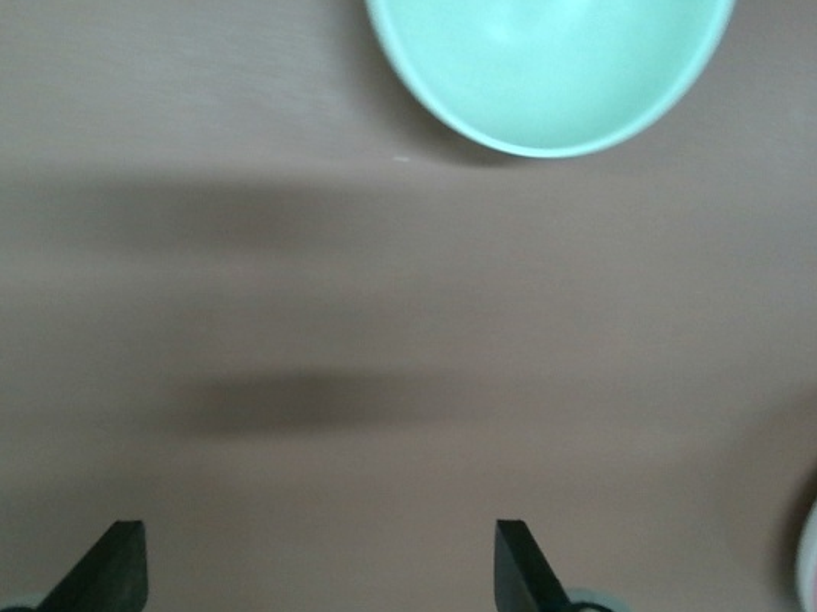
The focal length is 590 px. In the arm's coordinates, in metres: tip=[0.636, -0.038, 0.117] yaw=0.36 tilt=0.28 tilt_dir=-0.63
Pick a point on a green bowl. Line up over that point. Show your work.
Green bowl: pixel (553, 29)
Where the gripper would land: (296, 362)
Offset right in the picture ≈ 0.111 m
Offset up in the picture ≈ 0.143 m
Picture right, in the arm's axes = (cos(yaw), sin(yaw)) = (cos(0.36), sin(0.36)) = (0.936, 0.352)
Picture up, in the arm's axes = (-sin(yaw), cos(yaw)) = (-0.352, 0.936)
Move = offset right · picture right + offset up · picture up = 0.111 · (0.936, 0.352) + 0.143 · (-0.352, 0.936) = (0.054, 0.173) m
New position = tip + move = (0.636, -0.038) + (0.054, 0.173) = (0.690, 0.135) m
Distance to move = √(0.054² + 0.173²) = 0.181 m
Lined up before the move (within 0.02 m)? 0.181 ≥ 0.02, so no
